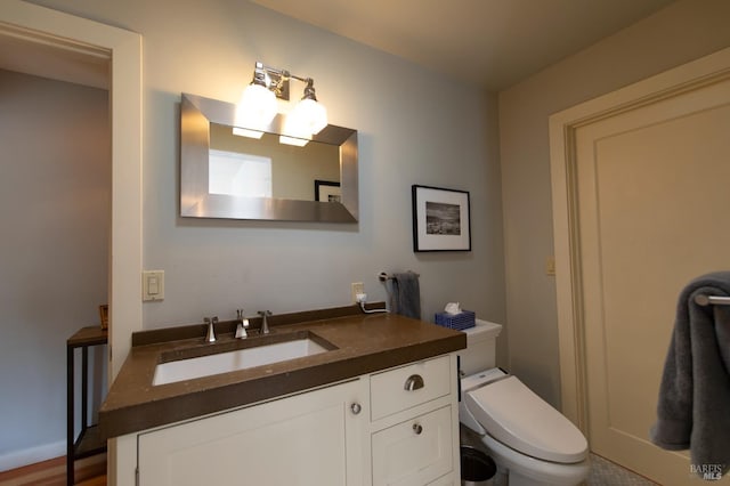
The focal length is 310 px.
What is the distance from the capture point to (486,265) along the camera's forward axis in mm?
2078

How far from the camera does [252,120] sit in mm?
1312

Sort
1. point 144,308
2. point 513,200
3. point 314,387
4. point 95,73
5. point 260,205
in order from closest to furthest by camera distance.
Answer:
point 314,387 → point 144,308 → point 260,205 → point 95,73 → point 513,200

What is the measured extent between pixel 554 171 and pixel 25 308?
10.3 feet

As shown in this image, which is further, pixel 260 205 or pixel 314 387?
pixel 260 205

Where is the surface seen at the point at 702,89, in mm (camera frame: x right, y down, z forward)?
(1534, -698, 1394)

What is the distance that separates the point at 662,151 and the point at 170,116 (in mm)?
2257

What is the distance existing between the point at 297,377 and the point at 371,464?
0.40 metres

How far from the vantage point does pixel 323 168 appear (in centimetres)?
150

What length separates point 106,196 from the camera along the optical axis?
1899 mm

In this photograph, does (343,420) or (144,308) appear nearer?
(343,420)

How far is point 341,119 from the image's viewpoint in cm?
156

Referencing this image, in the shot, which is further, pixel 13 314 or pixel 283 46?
pixel 13 314

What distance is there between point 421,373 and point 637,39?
76.5 inches

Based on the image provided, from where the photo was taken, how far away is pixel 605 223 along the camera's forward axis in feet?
5.67

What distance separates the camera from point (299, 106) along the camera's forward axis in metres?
1.36

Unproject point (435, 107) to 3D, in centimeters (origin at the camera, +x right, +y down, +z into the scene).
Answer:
(44, -84, 190)

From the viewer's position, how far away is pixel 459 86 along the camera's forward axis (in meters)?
2.02

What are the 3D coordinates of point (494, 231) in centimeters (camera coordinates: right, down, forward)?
(91, -8, 214)

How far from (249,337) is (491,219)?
171 centimetres

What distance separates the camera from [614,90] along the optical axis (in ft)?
5.32

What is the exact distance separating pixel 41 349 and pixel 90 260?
540 mm

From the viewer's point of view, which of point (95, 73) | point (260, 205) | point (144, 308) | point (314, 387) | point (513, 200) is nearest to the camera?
point (314, 387)
